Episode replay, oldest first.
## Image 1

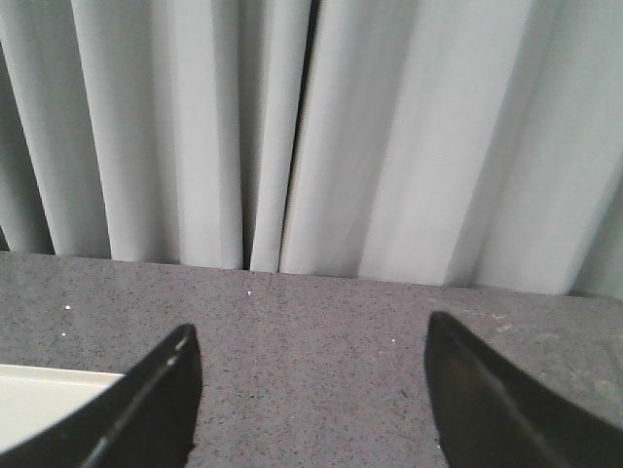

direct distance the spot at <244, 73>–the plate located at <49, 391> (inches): 15.7
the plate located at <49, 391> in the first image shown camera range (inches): 19.4
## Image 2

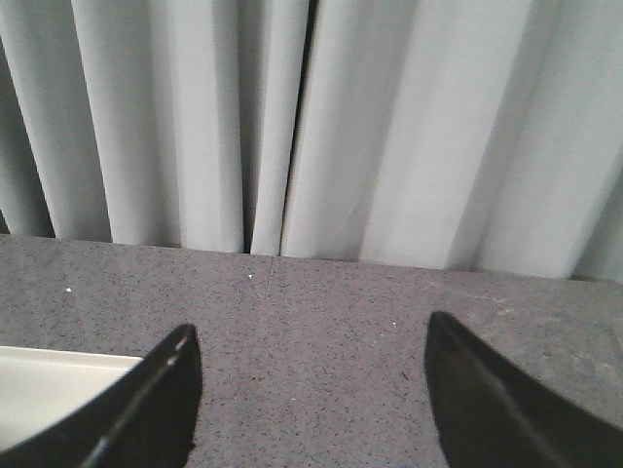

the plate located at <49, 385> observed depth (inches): 19.0
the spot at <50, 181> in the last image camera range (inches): 25.4
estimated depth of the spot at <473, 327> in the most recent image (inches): 23.3
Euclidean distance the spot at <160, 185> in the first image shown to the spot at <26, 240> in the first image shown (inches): 8.7
